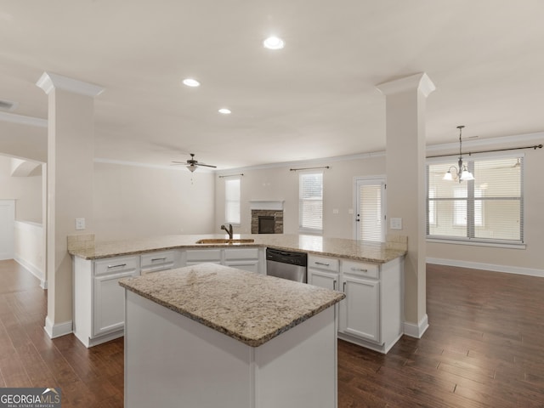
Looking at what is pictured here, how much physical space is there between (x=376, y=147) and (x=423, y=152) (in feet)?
11.2

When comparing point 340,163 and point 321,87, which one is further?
point 340,163

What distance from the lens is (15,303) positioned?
3863 mm

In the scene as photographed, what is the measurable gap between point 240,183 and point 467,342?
779cm

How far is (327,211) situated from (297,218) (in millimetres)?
999

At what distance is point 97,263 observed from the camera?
264 centimetres

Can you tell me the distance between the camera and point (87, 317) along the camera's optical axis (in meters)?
2.67

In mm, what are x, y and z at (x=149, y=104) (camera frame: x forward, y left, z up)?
(3531, 1560, 1268)

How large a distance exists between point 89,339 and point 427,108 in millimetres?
4727

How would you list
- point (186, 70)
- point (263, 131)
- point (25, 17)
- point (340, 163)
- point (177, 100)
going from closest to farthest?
point (25, 17) < point (186, 70) < point (177, 100) < point (263, 131) < point (340, 163)

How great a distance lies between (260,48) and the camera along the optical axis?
2.25m

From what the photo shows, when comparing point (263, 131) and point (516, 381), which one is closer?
point (516, 381)

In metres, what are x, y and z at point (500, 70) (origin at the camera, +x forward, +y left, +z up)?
(2.65, -2.17, 1.28)

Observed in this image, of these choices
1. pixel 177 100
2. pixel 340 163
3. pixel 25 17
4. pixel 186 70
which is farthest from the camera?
pixel 340 163

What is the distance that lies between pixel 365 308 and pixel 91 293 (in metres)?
2.58

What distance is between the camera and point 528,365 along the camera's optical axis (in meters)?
2.35

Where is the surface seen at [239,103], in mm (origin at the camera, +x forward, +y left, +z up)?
(3508, 413, 1270)

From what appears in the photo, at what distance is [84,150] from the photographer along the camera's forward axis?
2.98m

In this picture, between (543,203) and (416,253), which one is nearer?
(416,253)

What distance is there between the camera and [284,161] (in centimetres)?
813

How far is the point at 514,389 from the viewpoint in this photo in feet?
6.73

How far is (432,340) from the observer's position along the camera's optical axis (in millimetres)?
2795

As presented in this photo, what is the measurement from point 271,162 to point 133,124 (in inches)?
181
